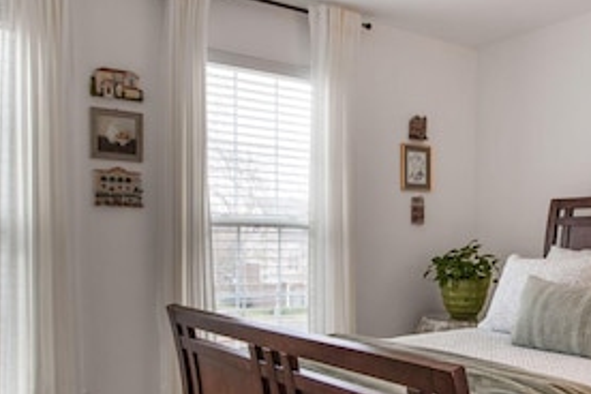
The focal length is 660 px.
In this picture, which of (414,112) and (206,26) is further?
(414,112)

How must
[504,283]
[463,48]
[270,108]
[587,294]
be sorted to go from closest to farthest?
1. [587,294]
2. [504,283]
3. [270,108]
4. [463,48]

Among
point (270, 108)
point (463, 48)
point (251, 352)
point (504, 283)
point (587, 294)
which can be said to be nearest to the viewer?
point (251, 352)

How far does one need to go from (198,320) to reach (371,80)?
7.68 ft

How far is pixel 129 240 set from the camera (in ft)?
11.1

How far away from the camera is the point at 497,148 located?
171 inches

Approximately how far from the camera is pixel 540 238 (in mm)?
3962

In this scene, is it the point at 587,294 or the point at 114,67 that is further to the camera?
the point at 114,67

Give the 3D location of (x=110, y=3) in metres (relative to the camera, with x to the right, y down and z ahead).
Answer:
(-0.84, -0.89, 3.47)

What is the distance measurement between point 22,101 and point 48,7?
0.44 metres

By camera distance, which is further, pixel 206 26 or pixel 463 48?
pixel 463 48

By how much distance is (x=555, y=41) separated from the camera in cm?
398

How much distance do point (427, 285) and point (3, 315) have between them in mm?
2427

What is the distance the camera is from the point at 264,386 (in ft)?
6.30

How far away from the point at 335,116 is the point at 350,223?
611mm

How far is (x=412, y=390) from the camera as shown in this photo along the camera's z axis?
1.30 meters

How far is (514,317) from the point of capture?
2926 mm

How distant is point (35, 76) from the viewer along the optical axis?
318 cm

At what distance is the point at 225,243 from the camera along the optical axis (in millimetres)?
3628

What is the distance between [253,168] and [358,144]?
2.36ft

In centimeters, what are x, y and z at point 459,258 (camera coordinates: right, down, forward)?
(99, 37, 390)

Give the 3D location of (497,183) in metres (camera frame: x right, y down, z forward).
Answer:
(1.36, -0.10, 4.32)

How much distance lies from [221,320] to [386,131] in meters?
2.36
